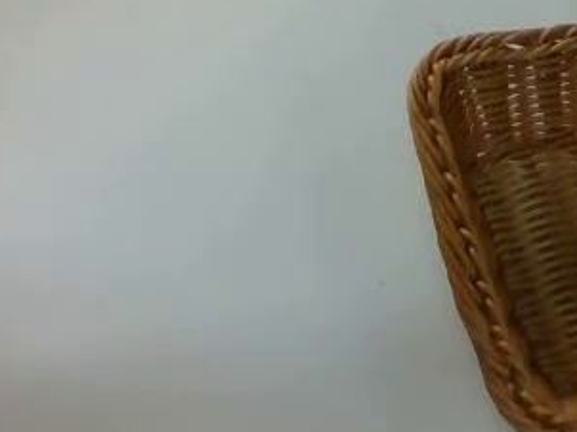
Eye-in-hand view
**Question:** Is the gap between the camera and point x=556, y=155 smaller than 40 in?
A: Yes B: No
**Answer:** A

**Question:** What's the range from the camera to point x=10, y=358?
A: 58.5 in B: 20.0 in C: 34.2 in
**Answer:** B

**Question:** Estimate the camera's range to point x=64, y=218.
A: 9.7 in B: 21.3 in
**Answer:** B

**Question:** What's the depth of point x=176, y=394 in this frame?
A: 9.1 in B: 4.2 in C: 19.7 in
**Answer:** C

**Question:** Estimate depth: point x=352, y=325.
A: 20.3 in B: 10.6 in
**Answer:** A

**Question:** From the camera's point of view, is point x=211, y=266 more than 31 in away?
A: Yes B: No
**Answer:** B

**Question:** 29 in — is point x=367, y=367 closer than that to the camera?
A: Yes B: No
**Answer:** A

